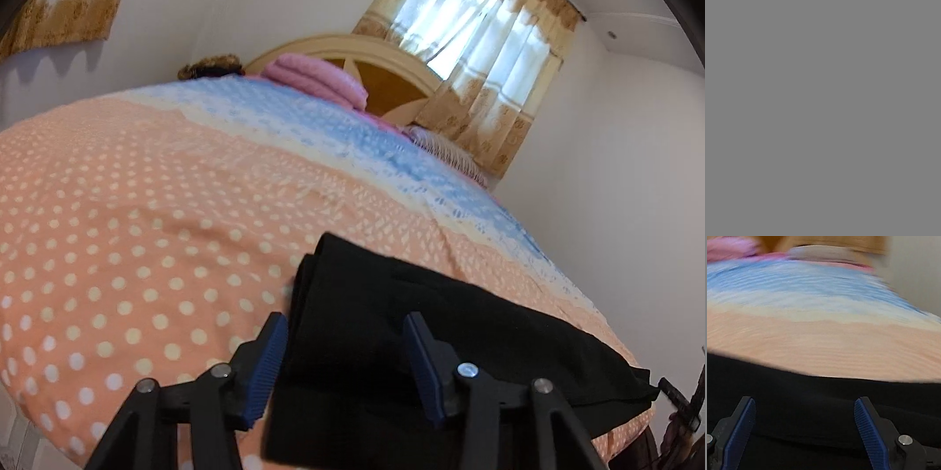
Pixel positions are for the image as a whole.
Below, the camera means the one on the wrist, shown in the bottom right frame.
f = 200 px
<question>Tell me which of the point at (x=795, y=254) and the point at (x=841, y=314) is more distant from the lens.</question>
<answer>The point at (x=795, y=254).</answer>
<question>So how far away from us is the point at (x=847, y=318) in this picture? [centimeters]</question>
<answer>About 53.3 cm.</answer>
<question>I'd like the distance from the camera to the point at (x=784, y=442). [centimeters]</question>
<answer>About 20.1 cm.</answer>
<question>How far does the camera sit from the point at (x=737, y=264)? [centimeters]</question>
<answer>About 118.4 cm.</answer>
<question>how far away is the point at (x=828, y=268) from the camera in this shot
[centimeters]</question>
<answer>About 119.0 cm.</answer>
